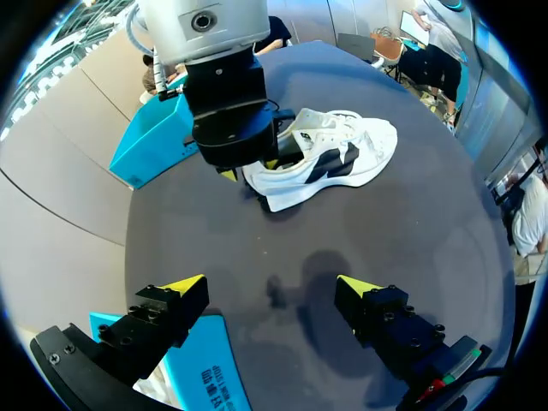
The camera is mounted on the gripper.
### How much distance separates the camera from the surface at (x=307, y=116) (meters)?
0.240 m

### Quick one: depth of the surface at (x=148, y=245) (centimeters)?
37.7 cm

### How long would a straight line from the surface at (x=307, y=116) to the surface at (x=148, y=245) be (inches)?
17.9 in

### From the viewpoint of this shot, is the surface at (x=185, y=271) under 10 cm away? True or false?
false

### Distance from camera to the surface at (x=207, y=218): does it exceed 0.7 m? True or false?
false

